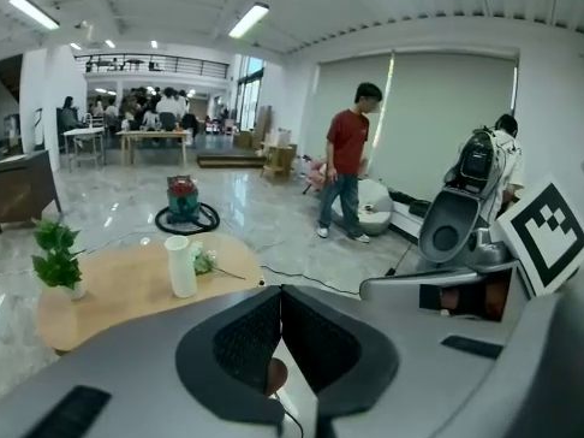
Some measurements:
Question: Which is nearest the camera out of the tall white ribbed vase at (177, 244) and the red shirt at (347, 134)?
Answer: tall white ribbed vase

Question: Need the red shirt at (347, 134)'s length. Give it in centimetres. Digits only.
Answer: 60

